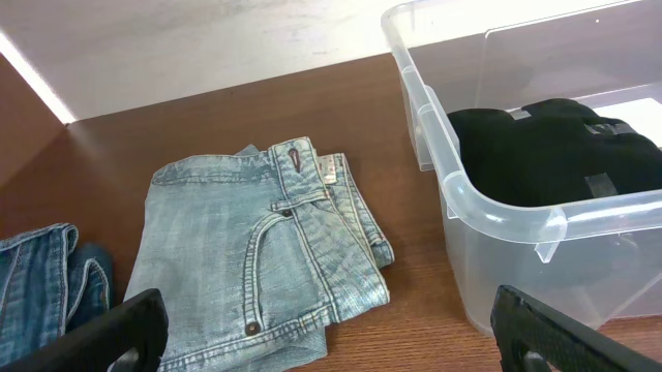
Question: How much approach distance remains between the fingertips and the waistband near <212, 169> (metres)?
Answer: Roughly 0.240 m.

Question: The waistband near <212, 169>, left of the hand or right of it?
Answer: The answer is left.

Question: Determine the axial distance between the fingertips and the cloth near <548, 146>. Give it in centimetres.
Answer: 15.0 cm ahead.

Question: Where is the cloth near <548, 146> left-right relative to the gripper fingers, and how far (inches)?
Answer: Best guess: 6.0 in right.

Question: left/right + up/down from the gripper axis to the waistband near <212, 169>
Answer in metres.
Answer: The gripper should go 0.120 m left and 0.061 m down.

